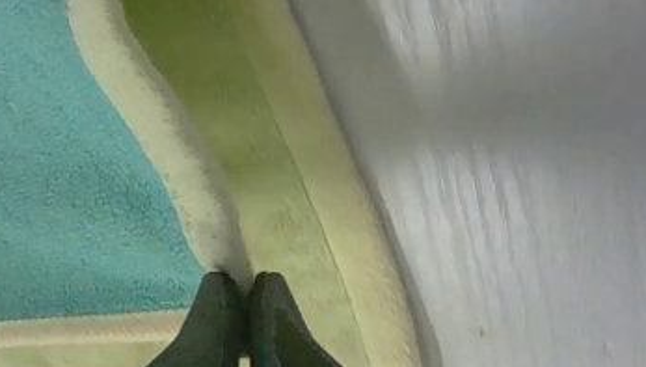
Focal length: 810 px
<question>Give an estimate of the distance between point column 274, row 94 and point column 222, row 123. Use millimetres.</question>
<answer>It comes to 15mm.</answer>
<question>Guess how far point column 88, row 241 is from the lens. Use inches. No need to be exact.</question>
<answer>Depth: 8in.</answer>
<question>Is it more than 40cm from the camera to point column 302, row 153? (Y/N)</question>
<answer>N</answer>
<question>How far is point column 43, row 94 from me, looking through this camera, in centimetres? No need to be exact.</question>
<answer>About 20cm.</answer>
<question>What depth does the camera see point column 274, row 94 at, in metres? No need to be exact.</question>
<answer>The depth is 0.18m.</answer>
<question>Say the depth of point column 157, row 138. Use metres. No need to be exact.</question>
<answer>About 0.15m from the camera.</answer>
